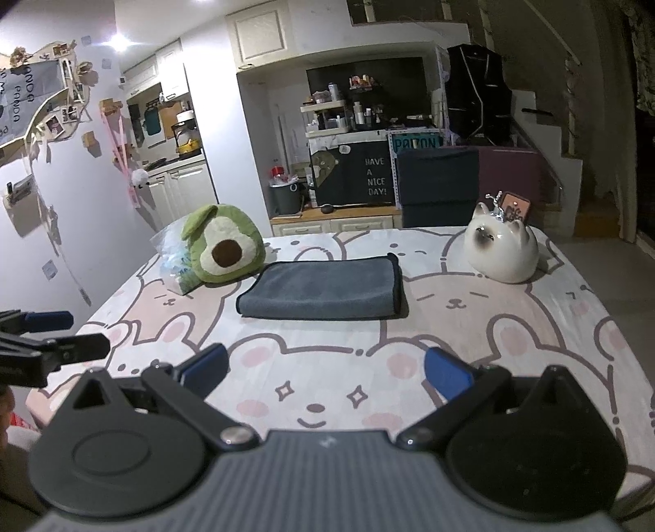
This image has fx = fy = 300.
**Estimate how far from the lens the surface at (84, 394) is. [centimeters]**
The camera is 6.3 cm from the surface at (84, 394).

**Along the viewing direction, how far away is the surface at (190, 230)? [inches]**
Its depth is about 24.8 in.

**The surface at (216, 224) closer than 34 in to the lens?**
Yes

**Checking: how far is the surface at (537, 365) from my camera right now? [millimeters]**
Looks like 339 mm.

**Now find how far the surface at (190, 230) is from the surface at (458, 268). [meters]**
Approximately 0.578 m.

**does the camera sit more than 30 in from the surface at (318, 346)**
No

